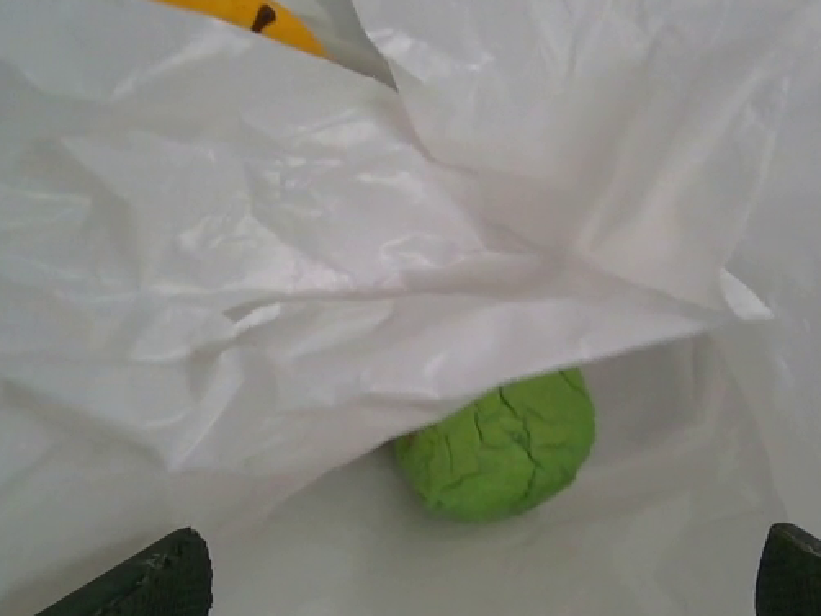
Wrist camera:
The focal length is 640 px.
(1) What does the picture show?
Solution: A cracked green lump partly covered by crumpled white plastic, with part of a yellow-orange item at the top and dark gripper tips at the bottom corners.
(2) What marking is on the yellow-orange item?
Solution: A small dark mark
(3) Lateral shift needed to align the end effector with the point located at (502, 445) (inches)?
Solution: Right: 0.3 inches.
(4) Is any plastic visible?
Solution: Yes, there is crinkled white plastic.
